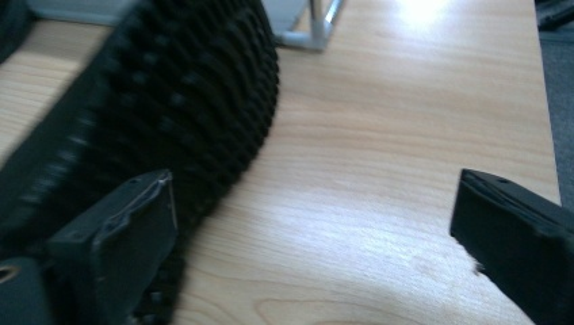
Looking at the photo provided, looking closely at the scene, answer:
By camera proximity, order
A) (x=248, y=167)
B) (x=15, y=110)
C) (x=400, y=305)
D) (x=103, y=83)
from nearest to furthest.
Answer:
(x=103, y=83) → (x=400, y=305) → (x=248, y=167) → (x=15, y=110)

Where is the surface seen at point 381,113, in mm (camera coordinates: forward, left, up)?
(202, -65, 34)

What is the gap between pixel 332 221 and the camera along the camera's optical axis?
6.53 inches

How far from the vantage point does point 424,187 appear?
0.555ft

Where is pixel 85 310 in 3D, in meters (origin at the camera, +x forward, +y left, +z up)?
(0.056, 0.038, -0.028)

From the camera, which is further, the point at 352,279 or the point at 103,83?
the point at 352,279

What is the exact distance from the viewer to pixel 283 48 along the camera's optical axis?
252 mm

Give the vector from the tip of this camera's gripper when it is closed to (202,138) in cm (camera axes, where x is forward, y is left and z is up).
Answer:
(3.6, 5.1, 1.8)

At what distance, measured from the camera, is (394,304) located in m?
0.14

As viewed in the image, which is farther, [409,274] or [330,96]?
[330,96]

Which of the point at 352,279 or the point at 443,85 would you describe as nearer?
the point at 352,279

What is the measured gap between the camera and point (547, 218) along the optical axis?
6.5cm

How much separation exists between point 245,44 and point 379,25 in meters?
0.14

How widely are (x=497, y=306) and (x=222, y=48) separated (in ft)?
0.59

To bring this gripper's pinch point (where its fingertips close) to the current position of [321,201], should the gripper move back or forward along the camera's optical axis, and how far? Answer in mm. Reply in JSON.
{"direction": "forward", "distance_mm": 61}

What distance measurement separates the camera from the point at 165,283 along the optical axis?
0.457 ft

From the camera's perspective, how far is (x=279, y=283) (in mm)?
152

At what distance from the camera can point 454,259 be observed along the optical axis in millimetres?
147

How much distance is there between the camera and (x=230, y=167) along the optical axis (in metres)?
0.17

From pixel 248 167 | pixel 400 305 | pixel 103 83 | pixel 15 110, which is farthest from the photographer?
pixel 15 110

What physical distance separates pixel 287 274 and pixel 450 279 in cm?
8.0

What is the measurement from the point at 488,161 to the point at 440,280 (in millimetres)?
79

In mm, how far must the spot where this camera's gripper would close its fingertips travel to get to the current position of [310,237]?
61

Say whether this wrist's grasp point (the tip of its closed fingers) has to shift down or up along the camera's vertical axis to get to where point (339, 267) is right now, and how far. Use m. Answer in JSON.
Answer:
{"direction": "down", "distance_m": 0.048}

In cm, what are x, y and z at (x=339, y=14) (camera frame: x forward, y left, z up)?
(26.8, -4.8, 13.5)

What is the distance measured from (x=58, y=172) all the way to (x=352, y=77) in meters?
0.19

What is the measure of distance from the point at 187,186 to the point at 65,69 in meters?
0.23
